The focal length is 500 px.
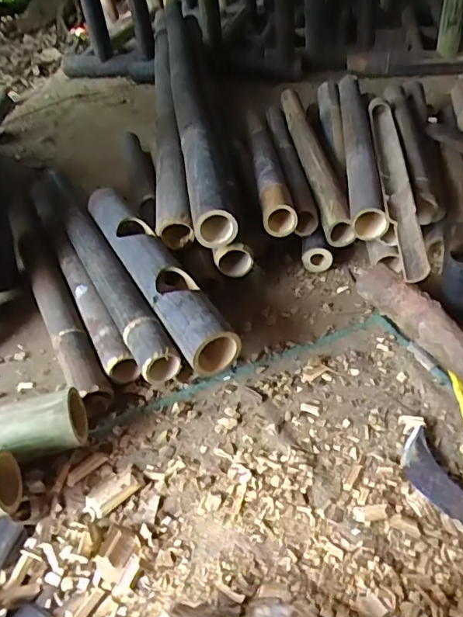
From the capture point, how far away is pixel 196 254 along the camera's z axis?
2.837ft

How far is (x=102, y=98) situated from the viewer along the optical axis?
5.532ft

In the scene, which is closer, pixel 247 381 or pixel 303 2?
pixel 247 381

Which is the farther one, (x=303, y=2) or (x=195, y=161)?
(x=303, y=2)

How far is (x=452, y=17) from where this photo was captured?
145.9 centimetres

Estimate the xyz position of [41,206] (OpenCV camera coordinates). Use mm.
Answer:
(-409, -221, 1076)

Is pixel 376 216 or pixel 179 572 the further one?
pixel 376 216

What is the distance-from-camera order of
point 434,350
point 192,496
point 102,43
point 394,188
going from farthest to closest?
point 102,43 > point 394,188 > point 434,350 > point 192,496

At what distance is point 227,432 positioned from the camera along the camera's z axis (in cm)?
67.1

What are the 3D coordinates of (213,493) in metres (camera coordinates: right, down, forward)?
(-0.022, 0.226, 0.612)

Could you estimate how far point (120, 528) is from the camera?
57.9cm

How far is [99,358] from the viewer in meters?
0.747

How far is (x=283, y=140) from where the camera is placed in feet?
3.726

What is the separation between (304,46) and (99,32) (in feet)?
2.378

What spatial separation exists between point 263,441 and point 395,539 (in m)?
0.190

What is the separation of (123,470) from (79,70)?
1664mm

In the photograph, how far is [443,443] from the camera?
2.084ft

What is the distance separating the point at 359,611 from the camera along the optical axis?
50.2 cm

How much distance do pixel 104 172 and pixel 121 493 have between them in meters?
0.839

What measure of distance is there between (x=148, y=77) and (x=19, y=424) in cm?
150.2

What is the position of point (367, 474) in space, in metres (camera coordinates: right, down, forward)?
(0.168, 0.205, 0.617)

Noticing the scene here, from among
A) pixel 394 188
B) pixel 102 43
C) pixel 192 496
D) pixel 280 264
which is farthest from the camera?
pixel 102 43

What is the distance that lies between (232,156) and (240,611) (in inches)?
33.76
